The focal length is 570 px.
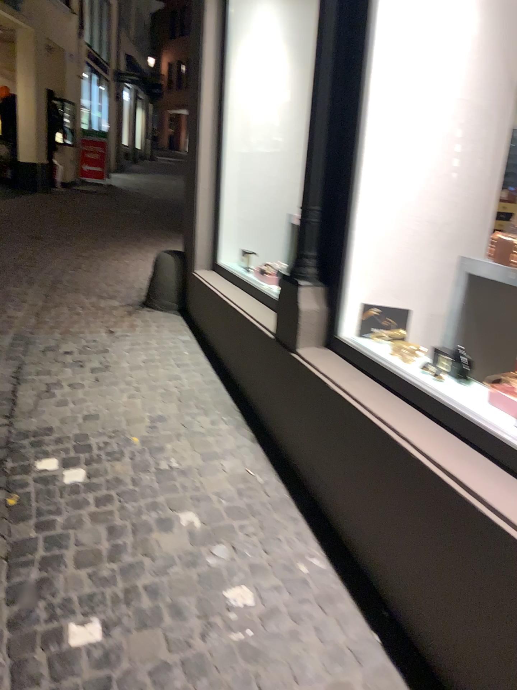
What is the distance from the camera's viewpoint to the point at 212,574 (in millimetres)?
1889

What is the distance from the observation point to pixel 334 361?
7.93 ft

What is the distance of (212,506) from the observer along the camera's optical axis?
2.24m

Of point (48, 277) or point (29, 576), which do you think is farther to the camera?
point (48, 277)

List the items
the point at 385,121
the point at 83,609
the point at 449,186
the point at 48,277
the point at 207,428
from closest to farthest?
the point at 83,609, the point at 385,121, the point at 449,186, the point at 207,428, the point at 48,277

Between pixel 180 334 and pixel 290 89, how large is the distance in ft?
6.40

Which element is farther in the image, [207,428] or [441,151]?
[207,428]

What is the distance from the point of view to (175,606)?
5.72 feet

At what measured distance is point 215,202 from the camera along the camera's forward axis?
424cm

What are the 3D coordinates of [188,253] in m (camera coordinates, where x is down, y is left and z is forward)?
(-0.65, 0.54, 4.43)

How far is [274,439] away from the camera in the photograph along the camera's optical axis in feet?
8.98

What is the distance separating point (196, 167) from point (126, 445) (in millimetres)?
2302

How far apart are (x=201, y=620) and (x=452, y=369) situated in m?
1.54

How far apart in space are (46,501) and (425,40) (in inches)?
92.8

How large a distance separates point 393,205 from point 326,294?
1.54 ft

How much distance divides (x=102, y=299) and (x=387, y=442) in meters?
3.26

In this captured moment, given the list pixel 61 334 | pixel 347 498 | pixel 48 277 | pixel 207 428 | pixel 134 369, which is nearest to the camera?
pixel 347 498

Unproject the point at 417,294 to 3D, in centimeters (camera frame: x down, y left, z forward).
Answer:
(-20, -72, 257)

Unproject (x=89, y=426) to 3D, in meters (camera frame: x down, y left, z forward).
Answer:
(0.43, 0.83, 2.80)

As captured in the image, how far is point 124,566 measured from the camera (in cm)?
189

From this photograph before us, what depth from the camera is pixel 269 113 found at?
4.12m

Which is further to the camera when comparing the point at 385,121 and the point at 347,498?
the point at 385,121

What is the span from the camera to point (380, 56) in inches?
87.8
